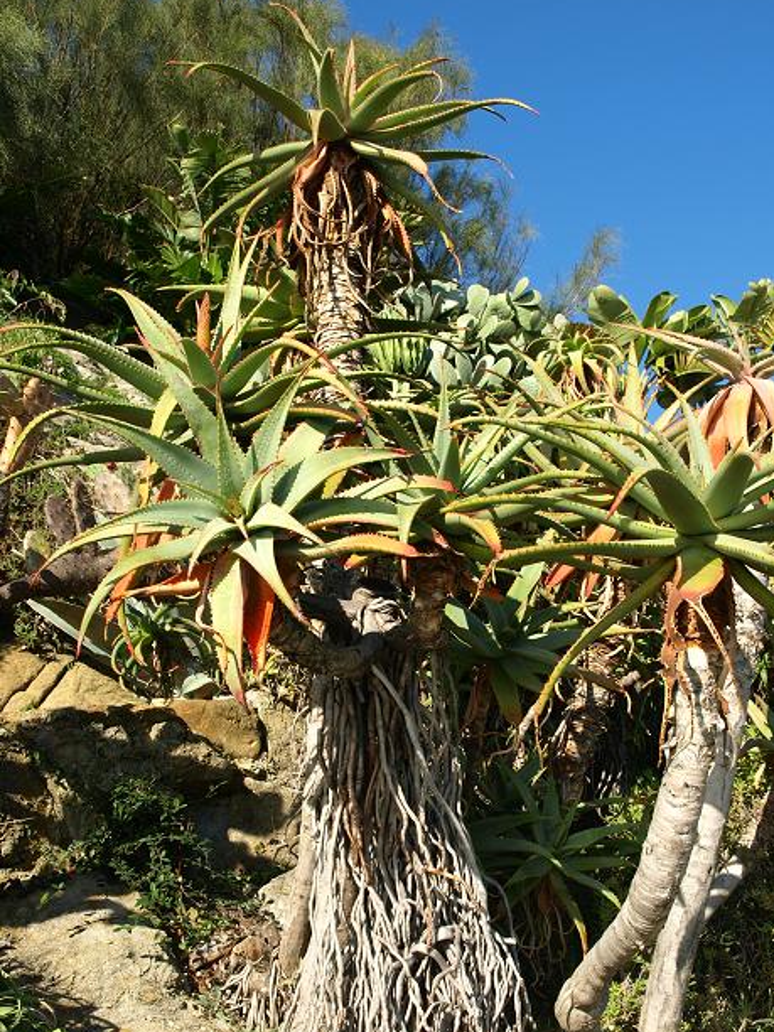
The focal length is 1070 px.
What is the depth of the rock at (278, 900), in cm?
556.6
